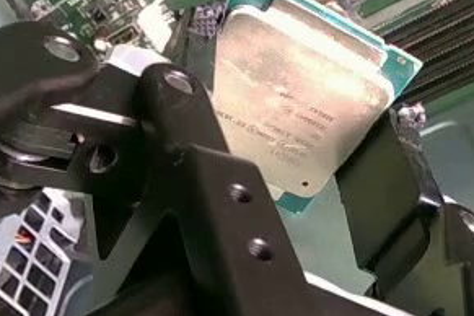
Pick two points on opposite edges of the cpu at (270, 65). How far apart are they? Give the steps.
Physical size ≈ 4.5 cm
Endpoints: (216, 19), (359, 140)
Apparent size = √((359 − 216)² + (140 − 19)²) = 187 px
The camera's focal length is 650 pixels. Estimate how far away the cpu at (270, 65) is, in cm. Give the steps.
Distance = focal length × physical size ÷ apparent size = 650 × 4.5 ÷ 187 = 15.6 cm
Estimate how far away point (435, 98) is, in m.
0.280
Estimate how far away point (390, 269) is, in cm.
12.7
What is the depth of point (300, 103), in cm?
15.2
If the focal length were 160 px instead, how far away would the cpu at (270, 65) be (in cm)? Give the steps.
Distance = focal length × physical size ÷ apparent size = 160 × 4.5 ÷ 187 = 3.9 cm
